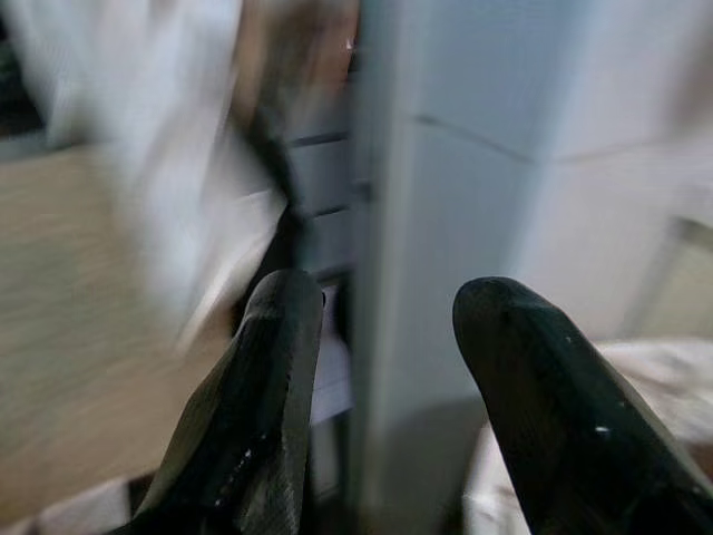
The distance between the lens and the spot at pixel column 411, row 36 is 0.343 m.
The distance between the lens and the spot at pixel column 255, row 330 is 0.072 m.
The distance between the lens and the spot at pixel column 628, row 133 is 0.277 m.
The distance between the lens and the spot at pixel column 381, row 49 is 0.367 m.
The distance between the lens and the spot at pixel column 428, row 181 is 0.379 m.
